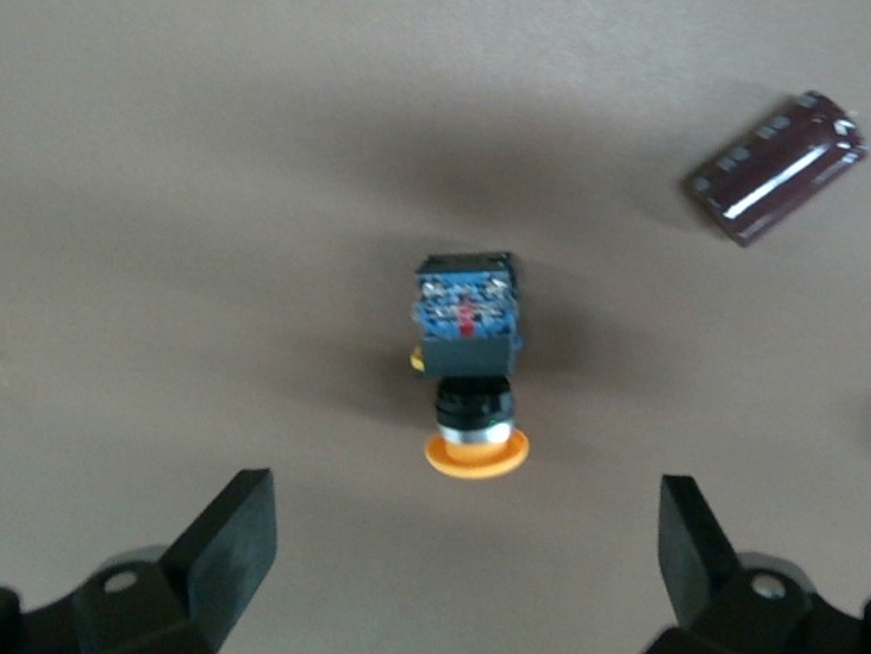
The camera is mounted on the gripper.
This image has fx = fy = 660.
Suppose the yellow button located at (470, 375) stays put and the dark red capacitor is blown away from it. Would the dark red capacitor drift to the right in the photo?
[a] no [b] yes
b
Tap the yellow button located at (470, 375) on its left side, camera view. Does the yellow button located at (470, 375) end up farther or closer, relative to the dark red capacitor?
[a] farther [b] closer
b
Measuring distance in pixels from the image's bottom edge, which of the yellow button located at (470, 375) or the dark red capacitor is farther?
[a] the yellow button [b] the dark red capacitor
b
Once the picture is rotated 180 degrees, which would have the larger top-origin y pixel value, the yellow button located at (470, 375) or the dark red capacitor?
[a] the yellow button [b] the dark red capacitor
b
